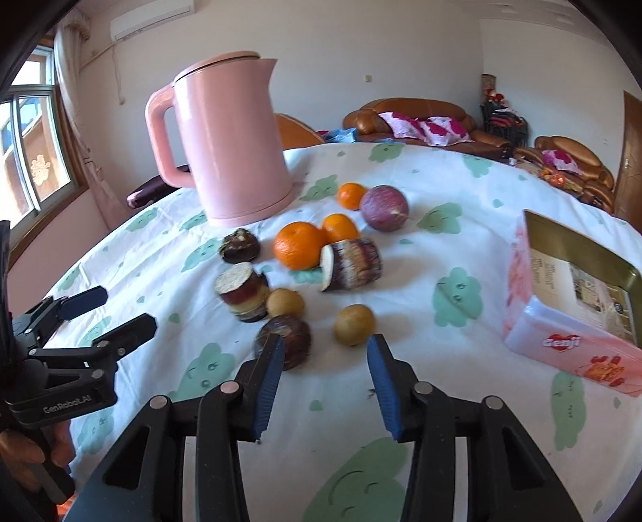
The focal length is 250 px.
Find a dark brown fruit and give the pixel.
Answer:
(283, 341)

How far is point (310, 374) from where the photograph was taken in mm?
148

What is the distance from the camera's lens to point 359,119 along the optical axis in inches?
82.88

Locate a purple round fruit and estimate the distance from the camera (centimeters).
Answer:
[384,208], 23.2 centimeters

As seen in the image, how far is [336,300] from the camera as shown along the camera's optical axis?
19.3cm

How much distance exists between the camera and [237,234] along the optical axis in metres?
0.242

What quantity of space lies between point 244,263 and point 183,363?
0.307 ft

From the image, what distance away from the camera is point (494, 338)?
0.146 meters

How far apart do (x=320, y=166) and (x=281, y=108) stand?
2.230 metres

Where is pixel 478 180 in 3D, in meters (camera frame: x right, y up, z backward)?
(0.200, 0.125, -0.257)

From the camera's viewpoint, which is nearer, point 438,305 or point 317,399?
point 317,399

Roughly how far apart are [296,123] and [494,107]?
345.2 centimetres

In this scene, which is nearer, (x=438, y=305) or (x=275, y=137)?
(x=438, y=305)

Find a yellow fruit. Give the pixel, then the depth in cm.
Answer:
(355, 324), 15.1 cm

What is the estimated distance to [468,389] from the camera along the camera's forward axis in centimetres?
12.1

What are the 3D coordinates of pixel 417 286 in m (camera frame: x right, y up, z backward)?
(0.076, -0.008, -0.192)

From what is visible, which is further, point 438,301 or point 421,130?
point 421,130

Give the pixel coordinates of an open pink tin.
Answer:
[578, 304]

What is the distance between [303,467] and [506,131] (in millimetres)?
4147

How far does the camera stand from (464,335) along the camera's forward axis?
0.494ft

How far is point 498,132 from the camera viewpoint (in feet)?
8.219
